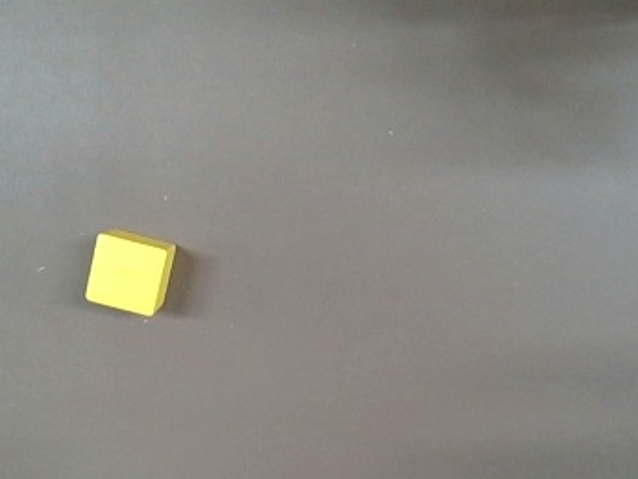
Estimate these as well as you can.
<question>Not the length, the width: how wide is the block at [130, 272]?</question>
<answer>5.6 centimeters</answer>
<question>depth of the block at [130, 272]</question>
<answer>50.4 centimeters</answer>
